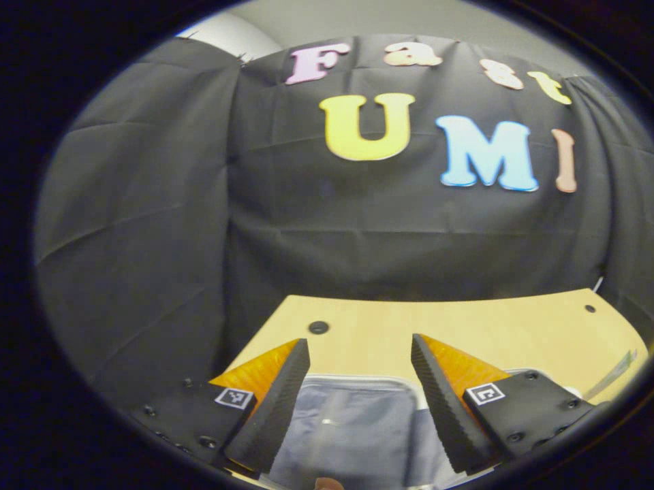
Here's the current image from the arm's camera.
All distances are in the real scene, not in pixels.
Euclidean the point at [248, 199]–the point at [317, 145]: 43.3 cm.
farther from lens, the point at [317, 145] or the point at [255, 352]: The point at [317, 145].
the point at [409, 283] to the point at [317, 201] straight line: 52.0 cm.
